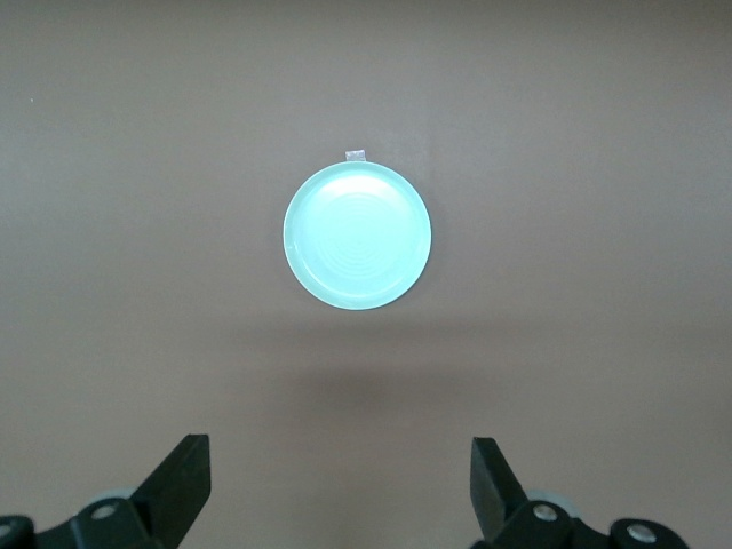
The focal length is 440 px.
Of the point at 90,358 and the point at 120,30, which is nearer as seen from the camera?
the point at 120,30

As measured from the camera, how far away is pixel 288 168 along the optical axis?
56.3 centimetres

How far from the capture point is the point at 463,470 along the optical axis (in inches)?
23.74

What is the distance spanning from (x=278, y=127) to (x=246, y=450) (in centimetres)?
43.5

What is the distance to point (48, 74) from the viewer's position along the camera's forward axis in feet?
1.838

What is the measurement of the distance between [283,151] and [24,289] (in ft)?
1.317

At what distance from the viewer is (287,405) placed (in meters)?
0.602

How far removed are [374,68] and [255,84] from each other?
15.0cm

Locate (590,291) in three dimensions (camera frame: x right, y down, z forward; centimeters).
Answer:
(28.4, 1.5, 56.6)

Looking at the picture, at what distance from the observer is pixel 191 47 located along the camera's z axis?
1.803 feet

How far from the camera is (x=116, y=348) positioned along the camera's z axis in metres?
0.602

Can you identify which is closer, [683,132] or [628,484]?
[683,132]

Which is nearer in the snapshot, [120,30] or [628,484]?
[120,30]

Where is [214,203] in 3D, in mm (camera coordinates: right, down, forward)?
(-201, -99, 572)

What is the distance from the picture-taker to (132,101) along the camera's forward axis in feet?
1.838

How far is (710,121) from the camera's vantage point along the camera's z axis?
535 millimetres

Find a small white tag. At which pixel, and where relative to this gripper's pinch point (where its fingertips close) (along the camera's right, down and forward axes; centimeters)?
(356, 152), offset (-0.6, -22.2, 39.3)

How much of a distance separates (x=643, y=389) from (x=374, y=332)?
36.2 cm
